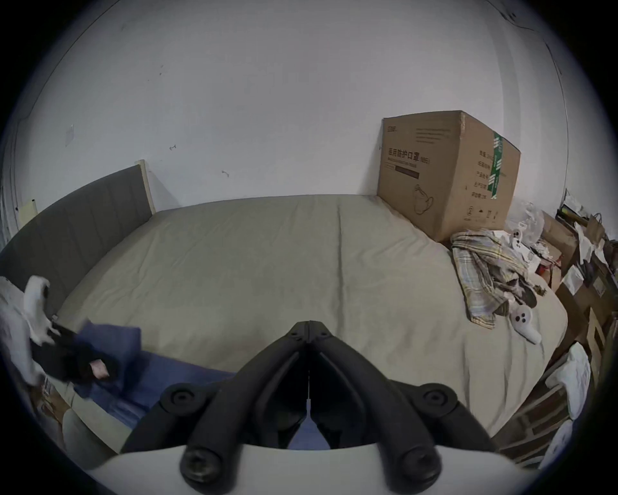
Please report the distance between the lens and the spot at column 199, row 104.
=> Looks like 69.2 cm.
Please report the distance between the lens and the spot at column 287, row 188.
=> Looks like 102.7 cm.
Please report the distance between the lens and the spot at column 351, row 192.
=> Looks like 107.7 cm.
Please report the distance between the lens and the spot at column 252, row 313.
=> Looks like 33.3 cm.
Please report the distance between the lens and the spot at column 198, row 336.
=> Looks like 27.5 cm.
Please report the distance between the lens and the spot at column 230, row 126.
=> Looks like 80.1 cm.
